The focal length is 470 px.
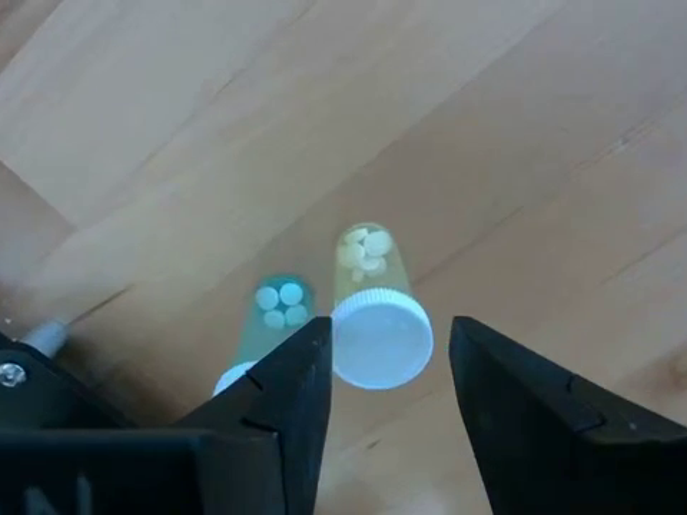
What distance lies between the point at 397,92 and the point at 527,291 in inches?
3.52

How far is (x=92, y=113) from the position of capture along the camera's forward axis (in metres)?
0.150

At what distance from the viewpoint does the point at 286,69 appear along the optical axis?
14.5cm

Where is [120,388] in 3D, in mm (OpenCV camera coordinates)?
(-93, 55, 193)

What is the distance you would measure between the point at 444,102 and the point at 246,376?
0.370ft

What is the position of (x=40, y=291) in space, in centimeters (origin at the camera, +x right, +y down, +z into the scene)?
(-11.5, 1.3, 17.5)

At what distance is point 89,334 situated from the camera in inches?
7.19

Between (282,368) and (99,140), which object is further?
(99,140)

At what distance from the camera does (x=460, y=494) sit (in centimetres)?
22.0

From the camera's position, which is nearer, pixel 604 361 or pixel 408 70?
pixel 408 70

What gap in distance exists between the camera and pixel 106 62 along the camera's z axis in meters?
0.143

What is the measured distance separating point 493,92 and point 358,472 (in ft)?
0.564

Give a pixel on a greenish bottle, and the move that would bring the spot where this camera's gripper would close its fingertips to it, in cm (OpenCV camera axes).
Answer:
(375,309), offset (-0.3, -0.8, -0.3)

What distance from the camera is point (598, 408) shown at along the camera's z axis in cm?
6.5

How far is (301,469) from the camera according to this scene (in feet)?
0.250

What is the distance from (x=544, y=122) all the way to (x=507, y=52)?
0.086 ft

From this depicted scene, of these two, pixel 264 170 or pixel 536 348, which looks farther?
pixel 536 348

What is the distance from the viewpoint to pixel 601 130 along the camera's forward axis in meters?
0.153
